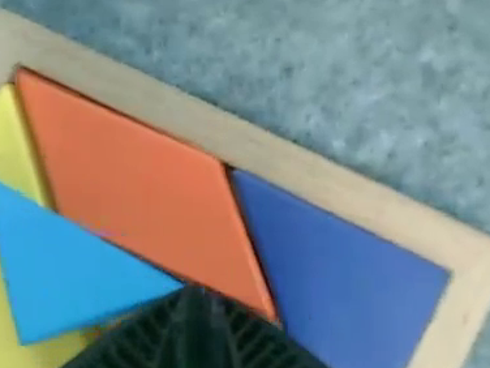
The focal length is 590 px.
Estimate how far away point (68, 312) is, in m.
0.122
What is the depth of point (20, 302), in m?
0.123
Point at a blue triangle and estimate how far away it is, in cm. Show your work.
Position in the image: (71, 279)
Endpoints: (20, 340), (82, 228)
Apparent size = sqrt((82 - 20)^2 + (340 - 228)^2) = 128 px
Physical size: about 2.6 cm
Depth = focal length * physical size / apparent size = 590 * 2.6 / 128 = 12.0 cm
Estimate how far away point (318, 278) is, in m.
0.119
